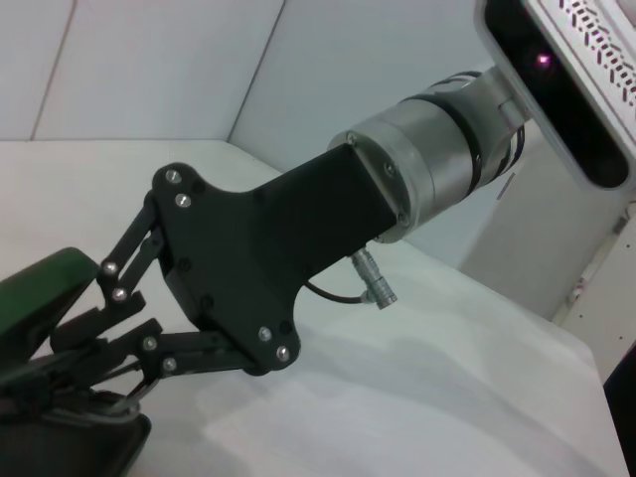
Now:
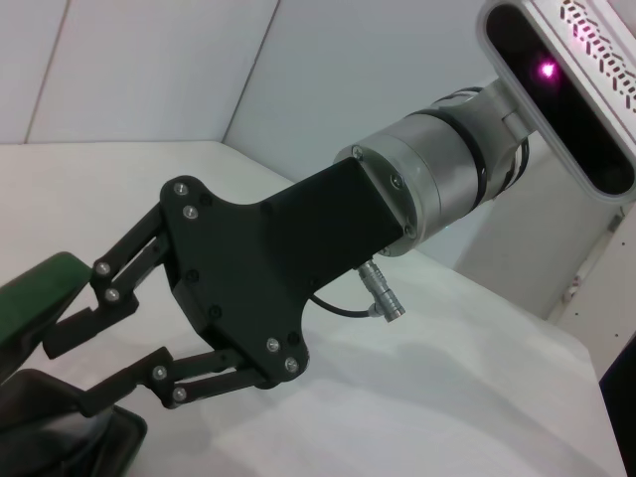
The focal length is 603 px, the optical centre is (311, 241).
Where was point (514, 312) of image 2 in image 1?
[513, 312]
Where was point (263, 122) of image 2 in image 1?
[267, 122]
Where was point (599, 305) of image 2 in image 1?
[604, 308]
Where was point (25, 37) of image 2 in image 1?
[31, 36]
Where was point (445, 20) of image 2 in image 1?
[448, 21]
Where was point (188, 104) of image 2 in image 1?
[192, 103]
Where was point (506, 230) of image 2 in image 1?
[511, 231]
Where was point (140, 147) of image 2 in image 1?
[145, 145]
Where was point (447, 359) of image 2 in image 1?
[443, 356]
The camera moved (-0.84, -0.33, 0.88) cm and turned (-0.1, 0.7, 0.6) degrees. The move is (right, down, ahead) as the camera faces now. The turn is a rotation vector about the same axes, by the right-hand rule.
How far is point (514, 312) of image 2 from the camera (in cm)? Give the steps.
Same point in image 1: (513, 312)
Lens distortion: small
Without the rotation = (513, 312) rotated by (0.1, -0.7, -0.6) degrees = (506, 309)
Parallax in x = 506 − 514 = -8 px, too small to triangulate
Estimated depth ≈ 78.1 cm
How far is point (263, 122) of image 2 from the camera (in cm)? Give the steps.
Same point in image 1: (267, 122)
Lens distortion: small
Without the rotation = (267, 122) rotated by (0.1, -0.7, -0.6) degrees = (258, 121)
Parallax in x = 258 − 263 = -5 px, too small to triangulate
Estimated depth ≈ 88.5 cm
